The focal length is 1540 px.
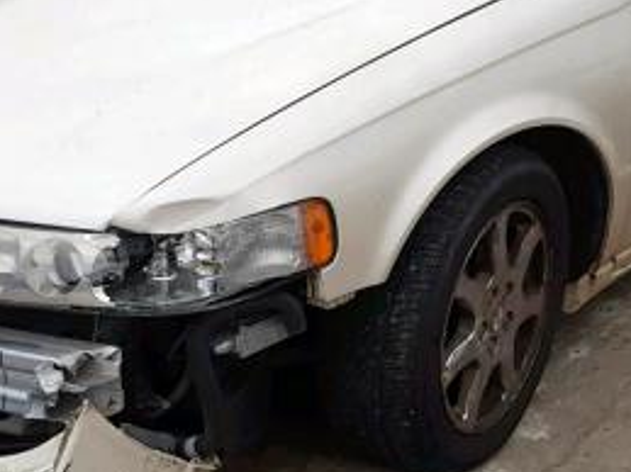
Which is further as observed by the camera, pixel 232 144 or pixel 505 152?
pixel 505 152

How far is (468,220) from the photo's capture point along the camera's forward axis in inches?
117

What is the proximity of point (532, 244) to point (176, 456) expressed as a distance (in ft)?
3.23

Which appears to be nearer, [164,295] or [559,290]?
[164,295]

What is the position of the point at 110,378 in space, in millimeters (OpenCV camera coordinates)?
(-336, 233, 2541)

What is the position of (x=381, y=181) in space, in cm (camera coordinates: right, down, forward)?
(12, -10, 279)

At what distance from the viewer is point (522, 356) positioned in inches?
133

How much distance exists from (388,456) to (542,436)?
485mm

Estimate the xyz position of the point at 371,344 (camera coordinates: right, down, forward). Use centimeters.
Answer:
(11, 20, 293)

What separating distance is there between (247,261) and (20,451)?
511mm

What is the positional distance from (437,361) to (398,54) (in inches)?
23.4

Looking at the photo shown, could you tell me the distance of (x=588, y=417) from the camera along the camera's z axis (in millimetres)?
3536

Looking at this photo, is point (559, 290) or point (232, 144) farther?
point (559, 290)

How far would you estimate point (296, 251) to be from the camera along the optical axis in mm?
2661

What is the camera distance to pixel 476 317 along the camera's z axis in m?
3.13

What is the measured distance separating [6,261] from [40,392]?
0.22 metres

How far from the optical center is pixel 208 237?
8.37ft

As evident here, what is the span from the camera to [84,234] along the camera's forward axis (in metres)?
2.50

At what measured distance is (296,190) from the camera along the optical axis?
2643mm

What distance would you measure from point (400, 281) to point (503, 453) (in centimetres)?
64

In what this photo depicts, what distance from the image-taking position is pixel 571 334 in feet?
12.9
